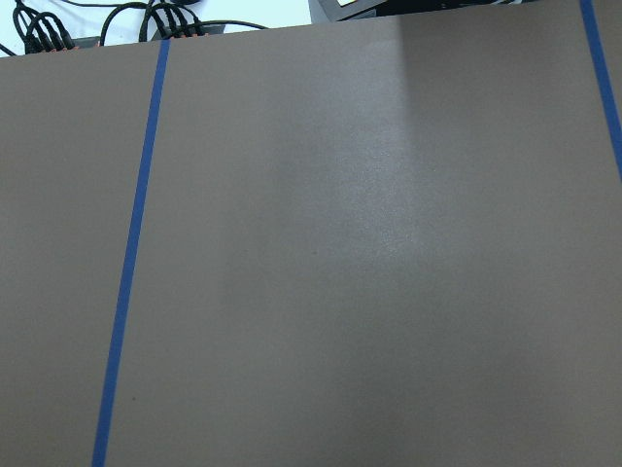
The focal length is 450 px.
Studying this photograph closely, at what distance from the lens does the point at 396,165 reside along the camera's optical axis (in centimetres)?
37.3

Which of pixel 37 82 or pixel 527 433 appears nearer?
pixel 527 433

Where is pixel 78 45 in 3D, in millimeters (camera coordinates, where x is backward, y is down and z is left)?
(-576, -240, 300)

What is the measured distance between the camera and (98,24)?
62.1 cm

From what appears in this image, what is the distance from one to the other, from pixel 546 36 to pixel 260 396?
39.0 cm

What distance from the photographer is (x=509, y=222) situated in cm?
34.4

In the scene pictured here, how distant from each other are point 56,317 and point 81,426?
8.9cm

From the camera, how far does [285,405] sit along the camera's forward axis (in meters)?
0.318

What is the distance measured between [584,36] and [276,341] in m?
0.374

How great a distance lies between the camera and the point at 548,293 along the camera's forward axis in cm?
32.2

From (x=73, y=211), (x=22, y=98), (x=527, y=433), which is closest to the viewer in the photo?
(x=527, y=433)

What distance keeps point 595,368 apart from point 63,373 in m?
0.386

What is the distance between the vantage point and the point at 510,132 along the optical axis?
1.214ft

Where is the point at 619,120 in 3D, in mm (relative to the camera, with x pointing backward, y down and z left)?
(-362, -91, -250)

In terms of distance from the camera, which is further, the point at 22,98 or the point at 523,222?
the point at 22,98

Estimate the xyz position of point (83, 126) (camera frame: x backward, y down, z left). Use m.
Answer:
(-0.430, -0.101, 0.219)

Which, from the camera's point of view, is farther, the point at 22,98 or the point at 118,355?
the point at 22,98

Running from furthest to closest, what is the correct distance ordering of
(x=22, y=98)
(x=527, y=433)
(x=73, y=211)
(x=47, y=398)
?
1. (x=22, y=98)
2. (x=73, y=211)
3. (x=47, y=398)
4. (x=527, y=433)

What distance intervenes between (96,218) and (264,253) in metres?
0.156

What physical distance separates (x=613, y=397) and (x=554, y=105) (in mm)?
229

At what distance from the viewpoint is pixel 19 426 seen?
336mm

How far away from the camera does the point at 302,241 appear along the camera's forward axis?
36.0 centimetres

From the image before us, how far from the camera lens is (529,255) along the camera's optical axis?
13.11 inches
